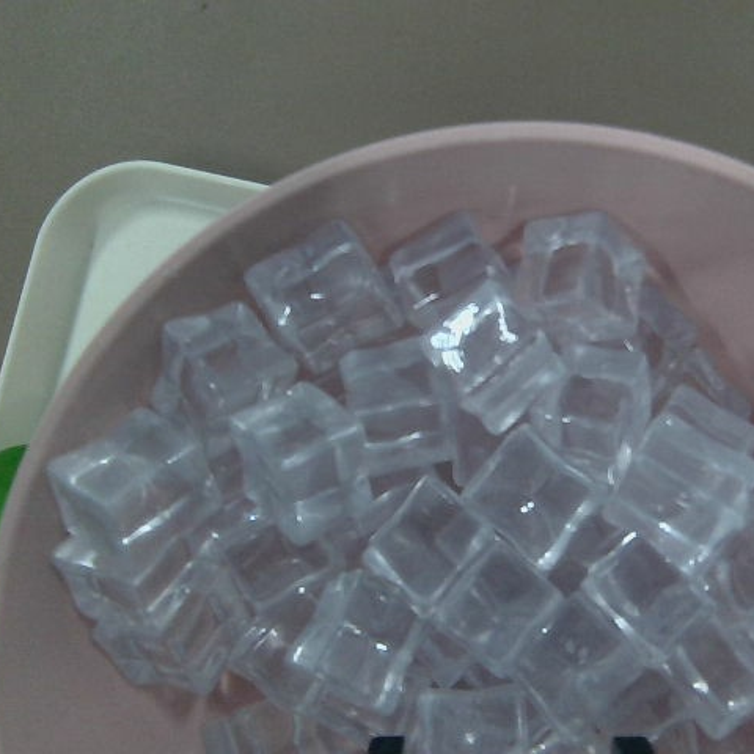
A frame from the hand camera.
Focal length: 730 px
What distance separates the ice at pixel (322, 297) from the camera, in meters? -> 0.156 meters
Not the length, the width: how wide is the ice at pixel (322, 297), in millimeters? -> 25 millimeters
